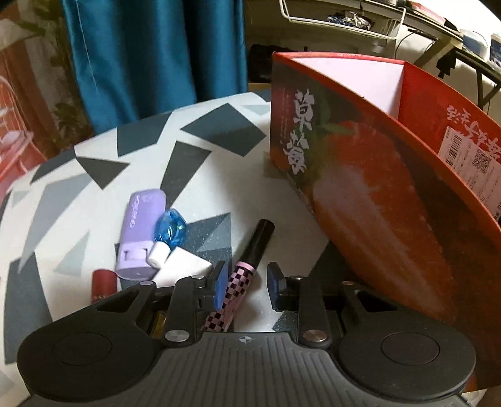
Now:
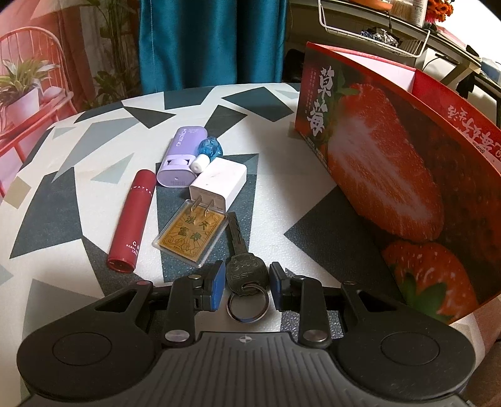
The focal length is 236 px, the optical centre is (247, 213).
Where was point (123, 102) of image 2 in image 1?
[75, 149]
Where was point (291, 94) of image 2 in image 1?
[260, 108]
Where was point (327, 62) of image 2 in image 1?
[303, 83]
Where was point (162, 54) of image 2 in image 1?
[107, 86]
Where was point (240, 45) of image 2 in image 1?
[194, 57]
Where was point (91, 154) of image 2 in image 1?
[48, 232]
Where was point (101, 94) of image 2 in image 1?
[62, 127]
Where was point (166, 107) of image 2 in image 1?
[119, 153]
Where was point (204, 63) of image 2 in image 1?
[155, 87]
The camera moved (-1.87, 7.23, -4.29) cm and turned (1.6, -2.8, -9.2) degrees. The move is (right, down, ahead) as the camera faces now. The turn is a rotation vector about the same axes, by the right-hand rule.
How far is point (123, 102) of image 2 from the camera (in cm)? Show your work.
In image 1: (75, 149)
Lens distortion: too large to triangulate
Depth ≈ 38.8 cm
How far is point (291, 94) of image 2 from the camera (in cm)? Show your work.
In image 1: (260, 108)
Lens distortion: too large to triangulate
Depth ≈ 41.4 cm
